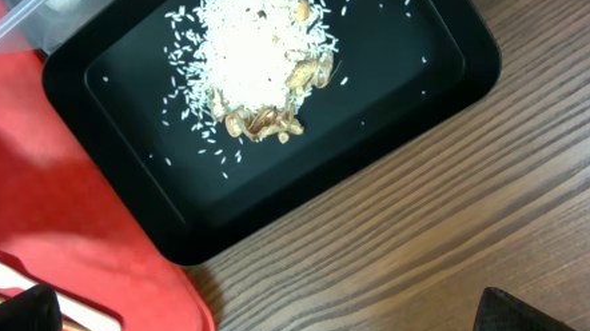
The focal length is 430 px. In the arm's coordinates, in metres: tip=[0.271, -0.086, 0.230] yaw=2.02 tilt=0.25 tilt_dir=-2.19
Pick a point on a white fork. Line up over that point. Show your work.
White fork: pixel (2, 276)
Where the gripper would land: (307, 129)
Gap right in the image ≈ -0.276 m
Gap up in the image ≈ -0.144 m
Image right, in the arm's axes = (cos(yaw), sin(yaw)) = (cos(2.02), sin(2.02)) = (-0.434, 0.901)
Image up, in the arm's axes = (-sin(yaw), cos(yaw)) = (-0.901, -0.434)
Move = gap right × image right + gap up × image up = -0.276 × (-0.434, 0.901) + (-0.144) × (-0.901, -0.434) = (0.250, -0.186) m
Target = tip + move = (0.271, -0.086) + (0.250, -0.186) = (0.521, -0.272) m
Distance to move = √(0.250² + (-0.186)²) = 0.312 m
Lined up to begin with (within 0.02 m)? 0.312 ≥ 0.02, so no
